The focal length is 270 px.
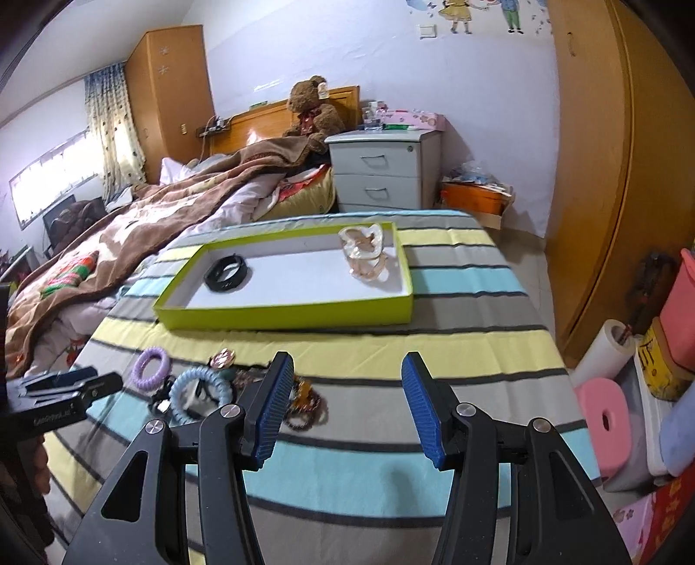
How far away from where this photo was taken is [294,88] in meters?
1.056

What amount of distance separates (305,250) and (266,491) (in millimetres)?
293

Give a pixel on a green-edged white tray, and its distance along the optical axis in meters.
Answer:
(287, 313), 0.231 meters

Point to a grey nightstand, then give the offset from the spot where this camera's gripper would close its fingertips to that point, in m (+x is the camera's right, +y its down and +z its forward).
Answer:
(382, 174), offset (0.146, -0.500, 0.851)

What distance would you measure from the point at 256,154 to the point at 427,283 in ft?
3.792

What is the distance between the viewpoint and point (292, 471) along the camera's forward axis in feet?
0.470

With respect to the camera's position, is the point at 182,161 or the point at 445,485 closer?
the point at 445,485

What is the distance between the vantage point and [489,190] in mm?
1026

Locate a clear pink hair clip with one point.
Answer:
(364, 254)

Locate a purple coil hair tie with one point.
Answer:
(152, 367)

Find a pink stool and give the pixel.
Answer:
(608, 417)

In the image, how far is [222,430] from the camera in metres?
0.065

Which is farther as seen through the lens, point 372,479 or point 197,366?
point 197,366

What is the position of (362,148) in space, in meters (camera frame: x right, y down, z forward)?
(0.068, -0.565, 0.951)

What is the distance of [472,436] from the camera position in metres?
0.062

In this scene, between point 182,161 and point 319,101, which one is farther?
point 182,161

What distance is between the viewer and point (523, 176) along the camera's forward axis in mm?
1040

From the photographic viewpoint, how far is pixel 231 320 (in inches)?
9.52

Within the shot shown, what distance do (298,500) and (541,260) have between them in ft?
4.783

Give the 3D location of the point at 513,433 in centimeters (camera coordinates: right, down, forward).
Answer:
(5.4, 4.5, 6.4)

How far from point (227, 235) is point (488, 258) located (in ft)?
1.420

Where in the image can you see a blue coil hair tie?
(201, 393)

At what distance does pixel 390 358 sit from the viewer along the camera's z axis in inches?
8.24
